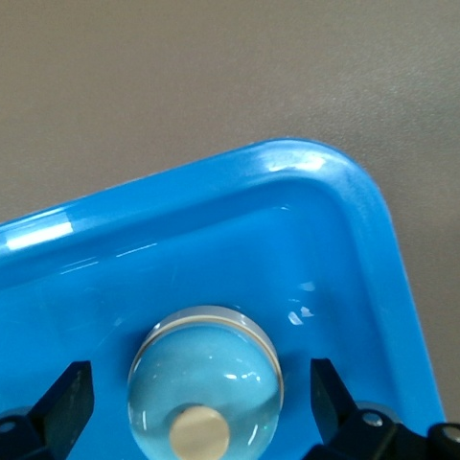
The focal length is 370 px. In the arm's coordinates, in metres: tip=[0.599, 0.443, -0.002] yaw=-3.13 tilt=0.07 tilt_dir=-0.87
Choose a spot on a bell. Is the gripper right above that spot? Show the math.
Bell: at (204, 375)
Going straight down, the gripper lands at: (201, 366)
Error right in the picture ≈ 0.004 m
Error up in the picture ≈ 0.012 m, after correcting for the viewing angle (in raw pixels, the point is below the landing spot)
Picture right, in the arm's axes = (cos(yaw), sin(yaw)) = (cos(-3.13), sin(-3.13)) = (-1.000, -0.012)
Picture up, in the arm's axes = (-sin(yaw), cos(yaw)) = (0.012, -1.000)
Move = error right · picture right + error up · picture up = 0.004 · (-1.000, -0.012) + 0.012 · (0.012, -1.000) = (-0.004, -0.012) m
Target = tip + move = (0.599, 0.443) + (-0.004, -0.012) = (0.595, 0.431) m
Distance to move = √((-0.004)² + (-0.012)²) = 0.013 m
Lined up (within 0.02 m)? 0.013 < 0.02, so yes
